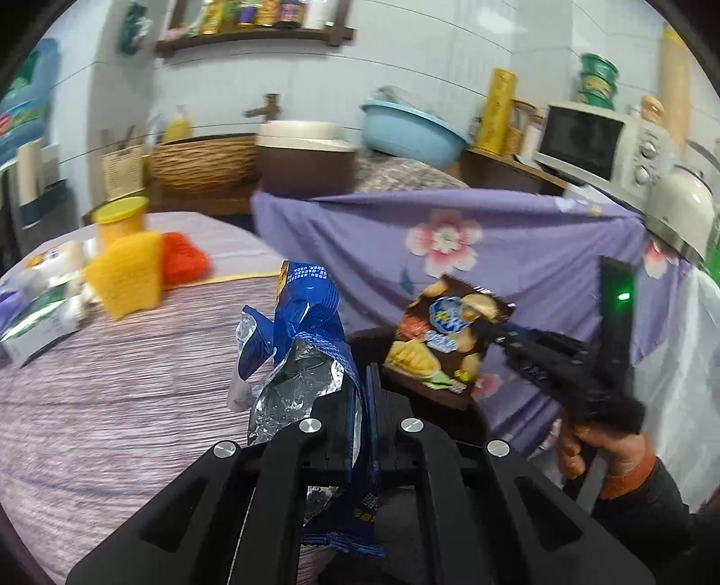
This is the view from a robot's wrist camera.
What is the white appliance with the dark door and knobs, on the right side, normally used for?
Heating food
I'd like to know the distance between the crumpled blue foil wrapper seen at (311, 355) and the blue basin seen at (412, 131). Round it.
Looks like 70 cm.
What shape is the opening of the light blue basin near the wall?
Round
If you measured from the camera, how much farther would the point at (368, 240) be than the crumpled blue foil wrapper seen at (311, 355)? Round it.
Roughly 49 cm.
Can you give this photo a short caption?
Gripper holding a crumpled wrapper in a kitchen
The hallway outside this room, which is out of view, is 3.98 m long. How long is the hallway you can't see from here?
3.98 m
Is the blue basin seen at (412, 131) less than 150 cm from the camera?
yes
